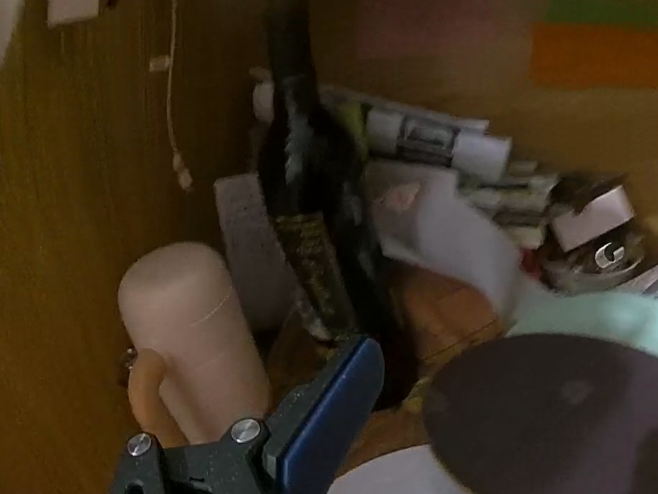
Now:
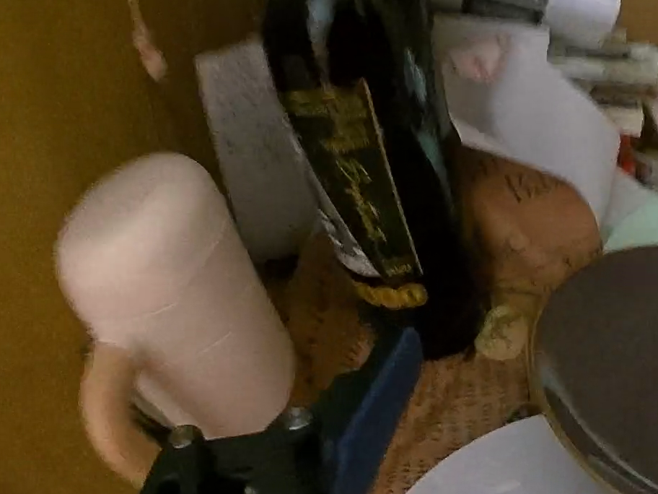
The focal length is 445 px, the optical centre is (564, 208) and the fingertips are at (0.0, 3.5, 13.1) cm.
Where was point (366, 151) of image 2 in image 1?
[321, 255]
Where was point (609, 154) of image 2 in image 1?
[508, 264]
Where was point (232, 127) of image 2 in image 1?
[237, 229]
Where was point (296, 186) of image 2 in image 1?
[279, 274]
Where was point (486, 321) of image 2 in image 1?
[413, 386]
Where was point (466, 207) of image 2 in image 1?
[396, 300]
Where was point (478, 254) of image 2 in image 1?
[406, 335]
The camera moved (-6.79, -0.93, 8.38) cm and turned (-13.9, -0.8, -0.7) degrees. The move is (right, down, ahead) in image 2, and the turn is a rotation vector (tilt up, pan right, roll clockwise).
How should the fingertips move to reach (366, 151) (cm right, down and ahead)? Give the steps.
Same point in image 1: (321, 255)
Lens distortion: too large to triangulate
Estimated depth ≈ 15.2 cm
Right of the camera ≈ -7.3 cm
Down from the camera ≈ -2.1 cm
From the fingertips = (right, down, depth) - fingertips = (-7.3, -2.1, 15.2) - (0.0, 3.5, 13.1) = (-7.3, -5.6, 2.1) cm
Between the fingers? no
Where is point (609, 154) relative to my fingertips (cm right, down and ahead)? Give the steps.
Same point in image 1: (508, 264)
Lens distortion: small
Without the rotation = (508, 264) rotated by (13.9, 0.8, 0.7) degrees = (514, 155)
Parallax in x = 514 - 609 = -95 px
Pixels from centre = 514 - 564 = -50 px
Depth = (focal length × move right - pixels from centre × move ahead) / parallax = (445 × (-6.79) - (-50) × 8.38) / (-95) = (-3021.55 - (-419)) / (-95) = -2602.55 / (-95) = 27.4 cm
Right of the camera = (x - centre x) × depth / focal length = (609 - 564) × 27.4 / 445 = 2.8 cm
Down from the camera = (y - centre y) × depth / focal length = (154 - 208) × 27.4 / 445 = -3.3 cm
From the fingertips = (right, down, depth) - fingertips = (2.8, -3.3, 27.4) - (0.0, 3.5, 13.1) = (2.8, -6.8, 14.3) cm
Between the fingers? no
